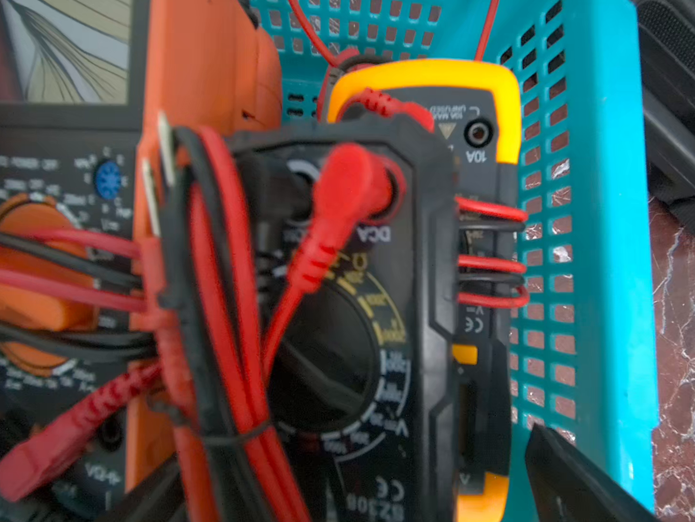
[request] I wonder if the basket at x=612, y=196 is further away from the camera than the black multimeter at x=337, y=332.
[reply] Yep
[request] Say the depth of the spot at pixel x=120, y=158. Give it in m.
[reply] The camera is 0.086 meters from the spot at pixel x=120, y=158.
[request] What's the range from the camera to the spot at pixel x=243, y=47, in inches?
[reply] The depth is 4.2 inches.
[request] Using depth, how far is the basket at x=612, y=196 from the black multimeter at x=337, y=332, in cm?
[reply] Approximately 10.4 centimeters.
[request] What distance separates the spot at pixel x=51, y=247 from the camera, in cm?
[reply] About 8.4 centimeters.
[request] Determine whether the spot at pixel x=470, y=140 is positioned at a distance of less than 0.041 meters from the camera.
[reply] Nope
